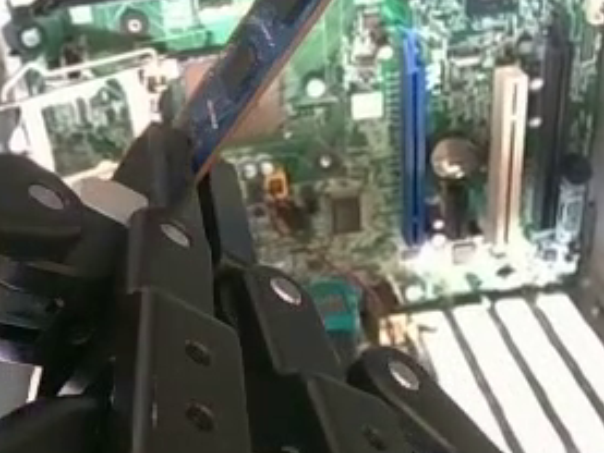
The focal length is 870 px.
Pixel x=533, y=443 sits 37 cm from the camera.
The actual distance between pixel x=280, y=334 and pixel x=158, y=20 is close to 26 cm.
distance from pixel x=44, y=251 to pixel x=596, y=375 is roughly 34 cm
In this image, the depth of pixel x=51, y=88 is roughly 34 cm.
